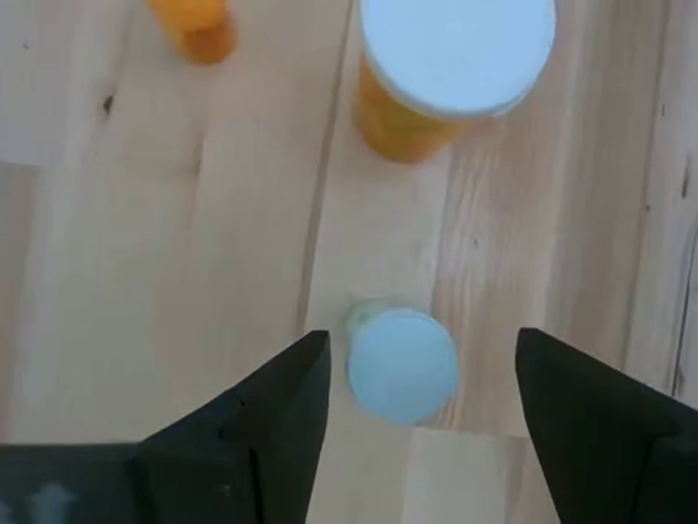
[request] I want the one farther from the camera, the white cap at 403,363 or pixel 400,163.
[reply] Checking the white cap at 403,363 against pixel 400,163, the farther from the camera turns out to be pixel 400,163.
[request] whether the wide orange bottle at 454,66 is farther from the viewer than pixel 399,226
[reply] No.
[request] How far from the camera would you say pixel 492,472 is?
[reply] The photo places pixel 492,472 at a depth of 171 mm.
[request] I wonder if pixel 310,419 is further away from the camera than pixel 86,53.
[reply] No.
